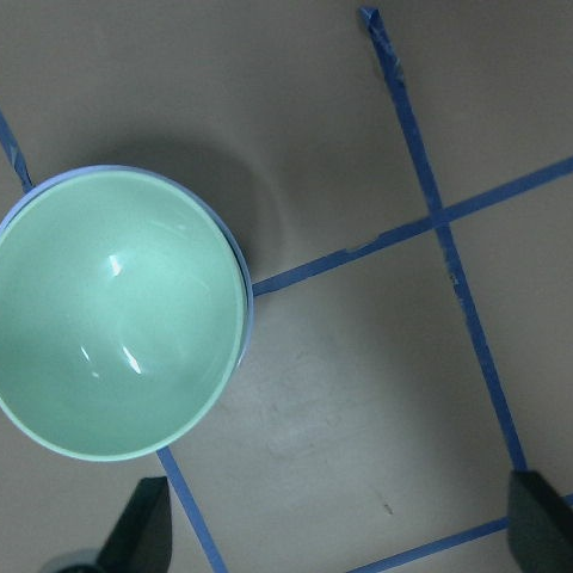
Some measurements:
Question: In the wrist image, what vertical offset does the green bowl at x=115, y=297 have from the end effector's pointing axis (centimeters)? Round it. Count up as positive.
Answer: 3

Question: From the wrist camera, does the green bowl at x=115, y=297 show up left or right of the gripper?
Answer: left

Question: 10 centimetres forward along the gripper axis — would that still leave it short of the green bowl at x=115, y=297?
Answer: yes

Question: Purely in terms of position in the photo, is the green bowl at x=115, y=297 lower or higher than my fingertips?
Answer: higher

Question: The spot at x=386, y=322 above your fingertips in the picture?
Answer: yes

